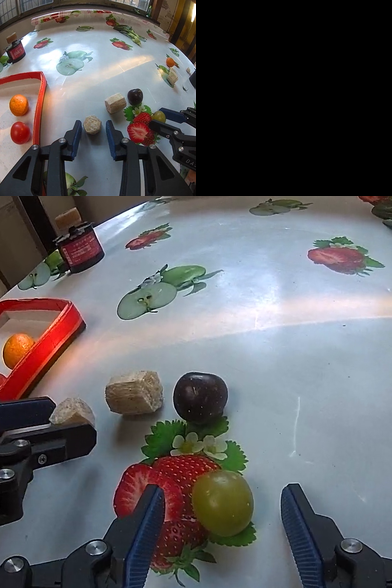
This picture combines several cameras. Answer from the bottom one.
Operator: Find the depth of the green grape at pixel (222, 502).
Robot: 11.1 cm
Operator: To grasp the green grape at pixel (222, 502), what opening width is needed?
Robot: 2.5 cm
